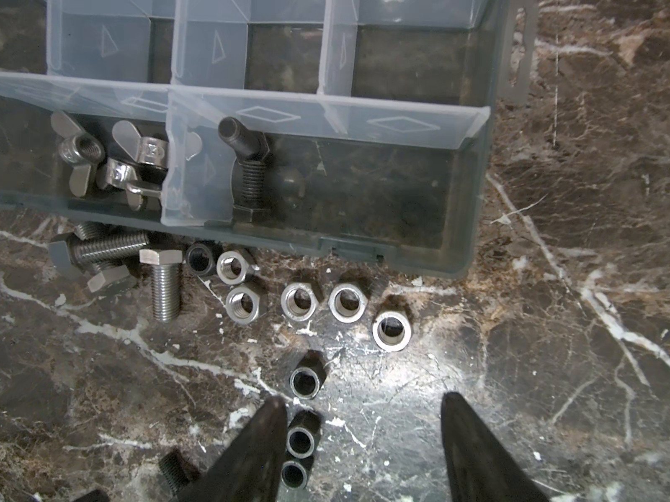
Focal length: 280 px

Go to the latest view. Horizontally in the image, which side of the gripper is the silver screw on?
left
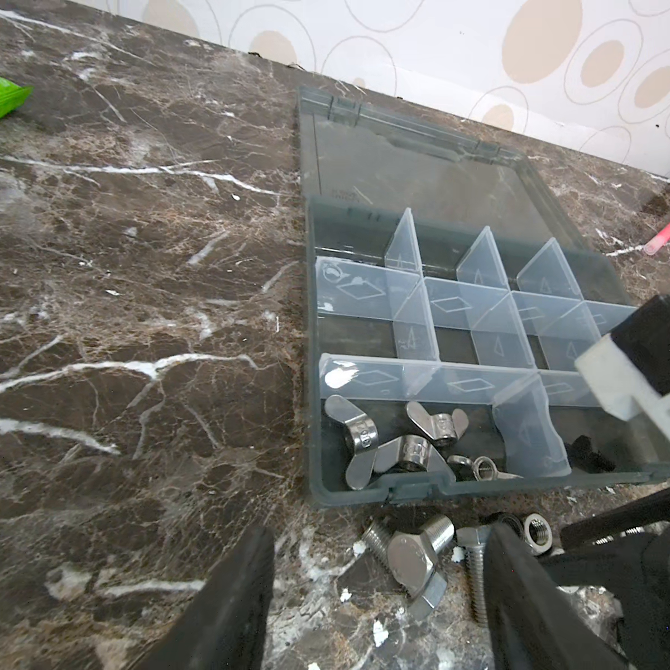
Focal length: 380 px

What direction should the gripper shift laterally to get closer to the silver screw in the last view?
right
